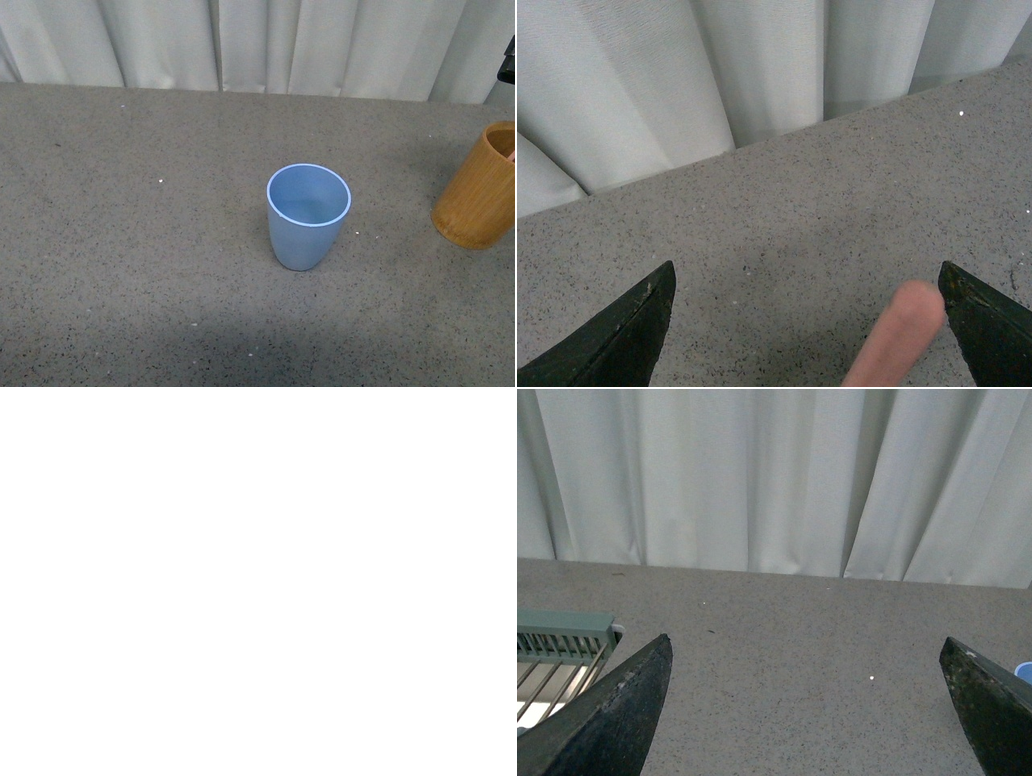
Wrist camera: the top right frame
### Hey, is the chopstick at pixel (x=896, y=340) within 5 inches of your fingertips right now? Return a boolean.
true

